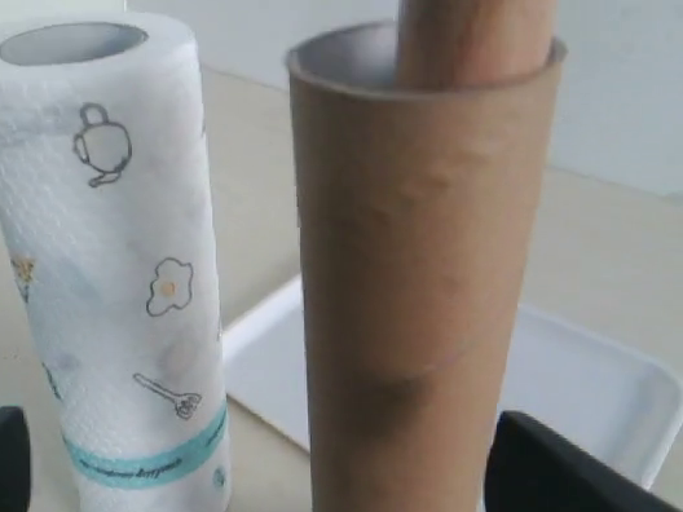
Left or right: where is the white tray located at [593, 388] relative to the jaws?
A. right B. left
A
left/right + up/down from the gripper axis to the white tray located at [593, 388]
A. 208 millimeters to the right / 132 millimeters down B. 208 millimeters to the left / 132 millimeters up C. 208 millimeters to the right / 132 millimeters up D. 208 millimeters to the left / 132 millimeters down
A
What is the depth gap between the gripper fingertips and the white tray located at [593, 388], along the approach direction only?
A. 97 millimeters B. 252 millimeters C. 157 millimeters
B
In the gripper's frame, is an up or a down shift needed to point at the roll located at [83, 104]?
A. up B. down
A
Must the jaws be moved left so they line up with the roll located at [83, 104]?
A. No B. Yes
B
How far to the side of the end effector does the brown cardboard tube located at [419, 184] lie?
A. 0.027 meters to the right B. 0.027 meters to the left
A
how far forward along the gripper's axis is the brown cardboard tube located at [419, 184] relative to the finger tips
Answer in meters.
0.007 meters
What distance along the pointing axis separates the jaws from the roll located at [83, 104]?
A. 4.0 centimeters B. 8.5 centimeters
B
